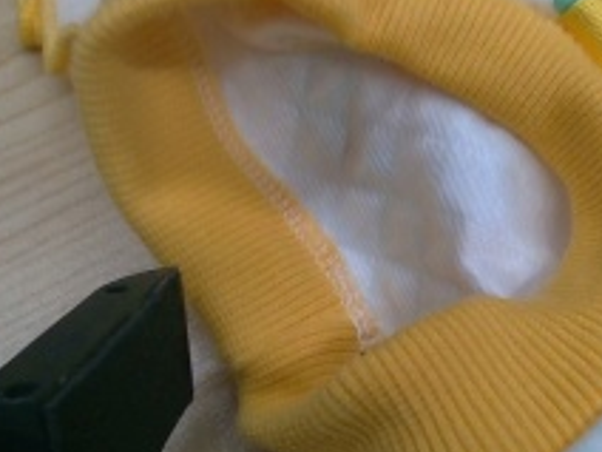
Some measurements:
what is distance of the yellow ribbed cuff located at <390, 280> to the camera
9.6 cm
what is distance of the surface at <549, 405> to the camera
7.5 cm
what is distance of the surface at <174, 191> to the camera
9.8 cm
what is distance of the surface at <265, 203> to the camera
9.8 cm
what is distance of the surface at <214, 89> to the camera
9.9 cm
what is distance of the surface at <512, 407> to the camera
7.6 cm
